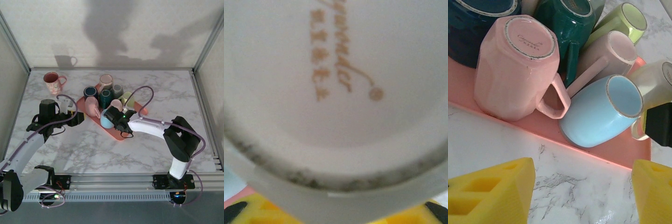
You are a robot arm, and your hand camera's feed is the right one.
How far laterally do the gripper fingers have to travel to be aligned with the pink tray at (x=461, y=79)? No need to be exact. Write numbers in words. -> Sixteen centimetres to the left
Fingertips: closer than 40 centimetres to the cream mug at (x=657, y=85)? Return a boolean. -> True
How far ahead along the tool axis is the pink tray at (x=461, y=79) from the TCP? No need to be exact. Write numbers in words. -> Fifteen centimetres
